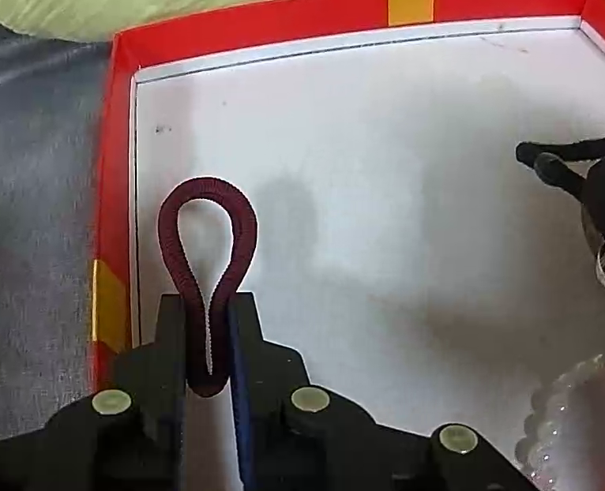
- How far away from the viewer does the red-rimmed white tray @ 277,20 sit? (Unit: cm) A rough figure will do. Say it as you would aloud.
- Twenty centimetres.
- Determine whether the pink tassel @ 570,431 is positioned at a distance of less than 6 centimetres from the camera.
- Nope.
- Tell me if the spot at pixel 447,97 is beyond 9 centimetres from the camera.
- Yep.
- How big is the depth gap between the spot at pixel 553,65 and the spot at pixel 418,222? (Unit: cm) A rough figure will do. Say it as you would aloud.
- Five centimetres.
- Say the depth of the spot at pixel 408,163. (Unit: cm) A rough figure will do. Say it as you would aloud.
- Eighteen centimetres.
- What is the depth value of the spot at pixel 507,365? (Unit: cm) A rough figure will do. Say it as you would aloud.
- Fourteen centimetres.
- How far is it from the spot at pixel 48,195 over to the pink tassel @ 570,431? (Unit: cm) A rough figure will do. Say it as you would aloud.
- Twenty-one centimetres.
- Give me the direct distance from the spot at pixel 447,97 to the red-rimmed white tray @ 277,20. (Unit: cm) A rough figure will do. Say it as you would aloud.
- Eight centimetres.
